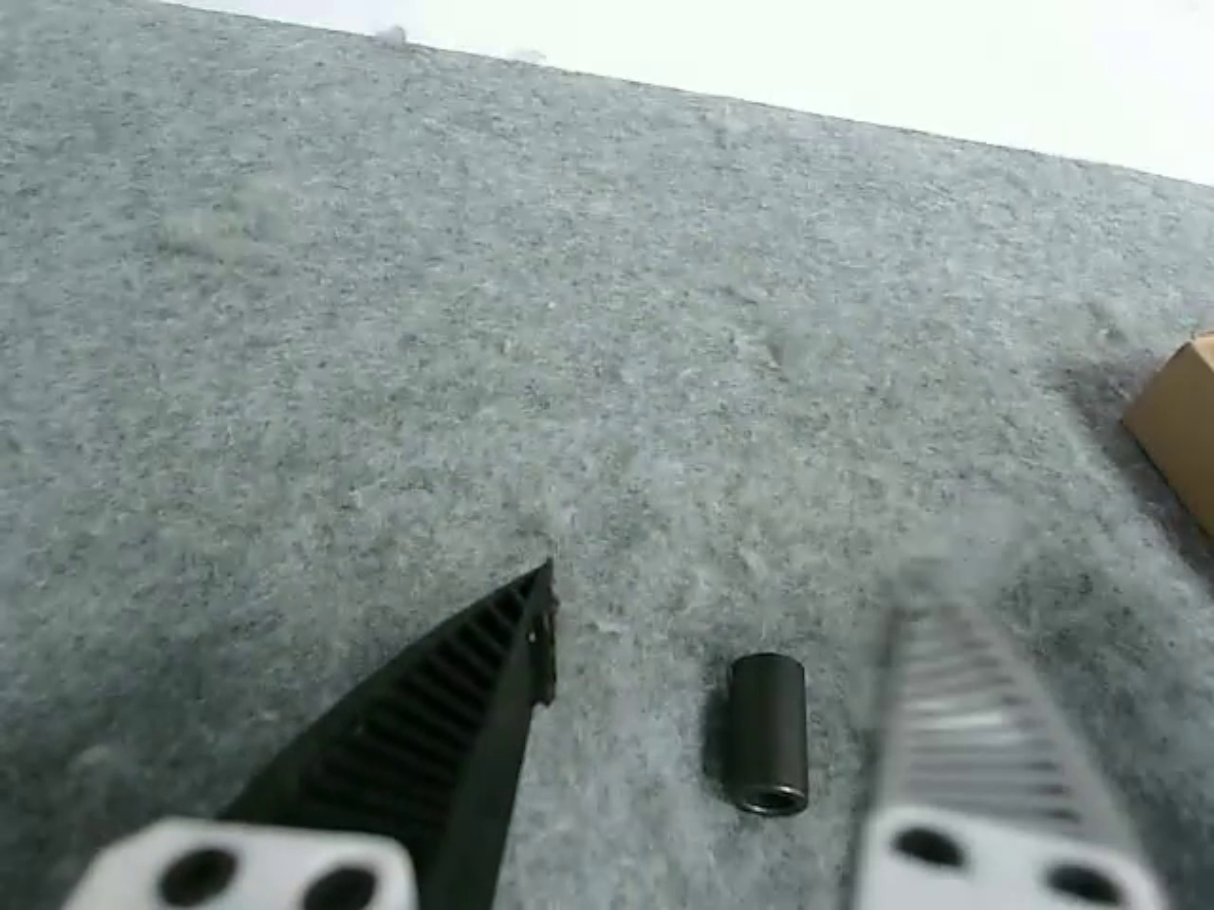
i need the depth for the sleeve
About 19.0 cm
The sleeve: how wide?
About 1.8 cm
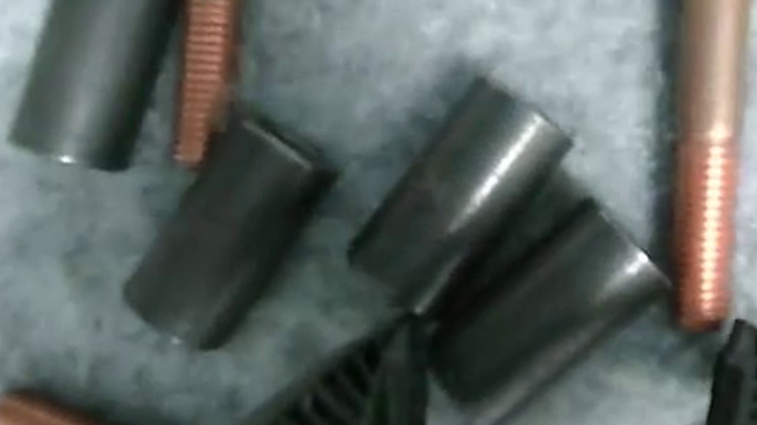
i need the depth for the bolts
About 11.5 cm
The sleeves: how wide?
About 1.7 cm
